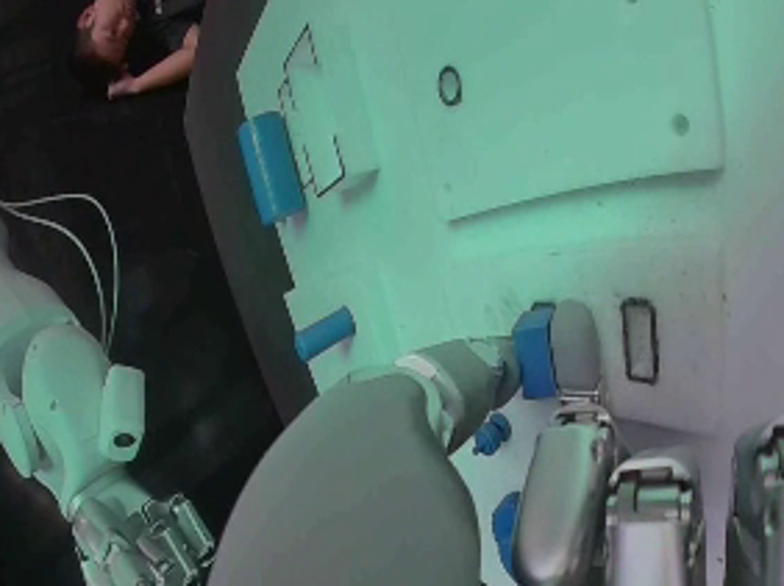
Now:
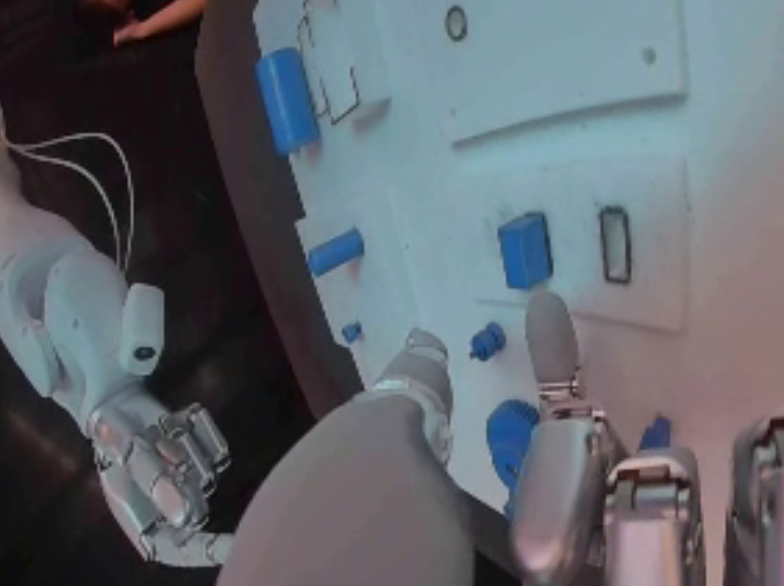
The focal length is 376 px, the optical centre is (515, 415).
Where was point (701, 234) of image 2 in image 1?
[737, 327]
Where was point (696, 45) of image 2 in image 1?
[732, 110]
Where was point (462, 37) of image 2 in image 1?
[457, 102]
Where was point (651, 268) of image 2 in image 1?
[682, 366]
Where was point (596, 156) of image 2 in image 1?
[616, 240]
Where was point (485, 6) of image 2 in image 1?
[481, 66]
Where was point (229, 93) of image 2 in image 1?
[217, 155]
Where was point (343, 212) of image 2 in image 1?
[332, 288]
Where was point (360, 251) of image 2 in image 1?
[351, 330]
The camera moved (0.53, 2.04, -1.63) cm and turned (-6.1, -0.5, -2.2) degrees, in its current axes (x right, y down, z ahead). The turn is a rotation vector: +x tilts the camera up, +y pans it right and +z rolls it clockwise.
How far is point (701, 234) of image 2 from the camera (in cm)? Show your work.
Match in image 1: (737, 327)
Lens distortion: too large to triangulate
Depth: about 11.5 cm
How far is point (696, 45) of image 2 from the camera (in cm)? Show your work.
Match in image 1: (732, 110)
Lens distortion: too large to triangulate
Depth: about 8.5 cm
